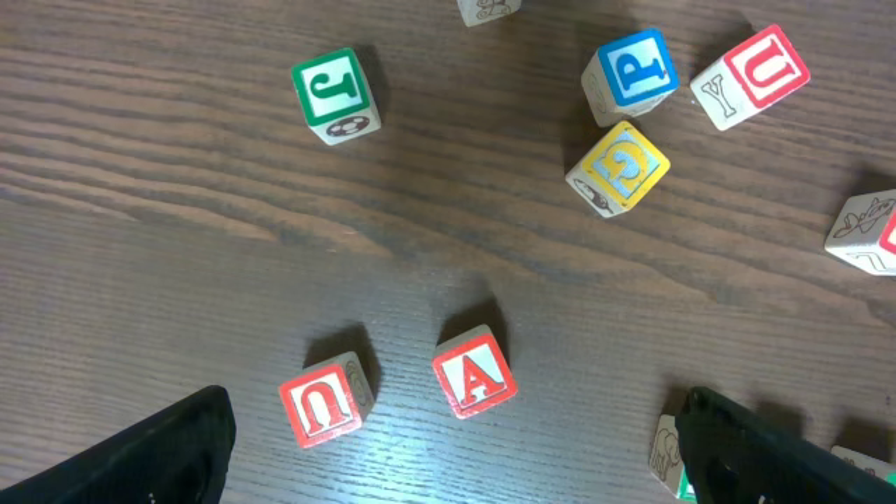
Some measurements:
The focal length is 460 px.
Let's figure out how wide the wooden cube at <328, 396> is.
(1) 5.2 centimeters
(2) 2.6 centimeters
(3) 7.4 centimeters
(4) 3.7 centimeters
4
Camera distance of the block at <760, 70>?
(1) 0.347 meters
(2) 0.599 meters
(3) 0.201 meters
3
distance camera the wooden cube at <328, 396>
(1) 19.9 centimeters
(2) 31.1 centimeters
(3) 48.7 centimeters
1
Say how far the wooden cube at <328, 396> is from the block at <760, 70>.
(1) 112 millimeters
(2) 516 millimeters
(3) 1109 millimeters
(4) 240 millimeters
4
